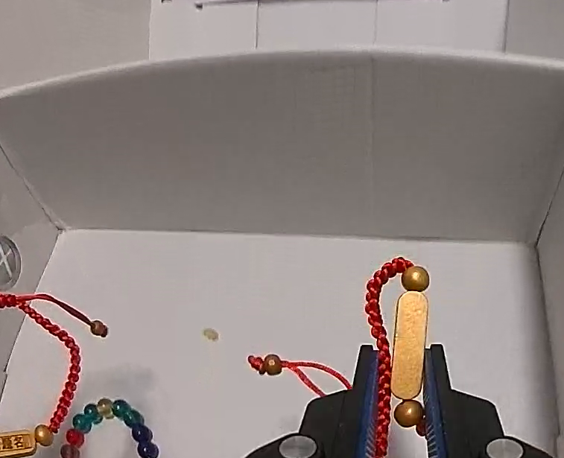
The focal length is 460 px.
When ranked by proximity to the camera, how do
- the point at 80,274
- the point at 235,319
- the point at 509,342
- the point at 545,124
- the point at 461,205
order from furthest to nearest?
the point at 80,274 → the point at 235,319 → the point at 461,205 → the point at 509,342 → the point at 545,124

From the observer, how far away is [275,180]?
23.7 cm

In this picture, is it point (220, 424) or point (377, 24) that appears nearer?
point (220, 424)

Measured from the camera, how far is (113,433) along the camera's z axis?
0.214 metres

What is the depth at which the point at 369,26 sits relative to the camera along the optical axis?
373 millimetres

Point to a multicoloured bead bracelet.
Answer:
[110,456]

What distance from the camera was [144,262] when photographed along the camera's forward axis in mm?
281

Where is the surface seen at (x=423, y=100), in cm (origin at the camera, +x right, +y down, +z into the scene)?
(5.7, -5.4, 17.9)

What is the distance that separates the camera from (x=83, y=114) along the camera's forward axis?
22.5 centimetres

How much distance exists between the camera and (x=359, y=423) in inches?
3.33

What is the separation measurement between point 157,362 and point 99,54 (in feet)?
0.856

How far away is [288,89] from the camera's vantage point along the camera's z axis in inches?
7.53

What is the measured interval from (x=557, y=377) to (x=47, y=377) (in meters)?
0.283

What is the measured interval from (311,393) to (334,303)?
1.98 inches

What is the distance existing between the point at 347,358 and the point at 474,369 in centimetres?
6.2

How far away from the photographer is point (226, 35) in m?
0.406

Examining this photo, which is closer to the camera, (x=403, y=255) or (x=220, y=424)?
(x=220, y=424)

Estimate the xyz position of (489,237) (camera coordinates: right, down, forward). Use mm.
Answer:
(114, 5, 236)

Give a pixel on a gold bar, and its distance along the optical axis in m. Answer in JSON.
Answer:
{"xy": [411, 345], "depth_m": 0.112}
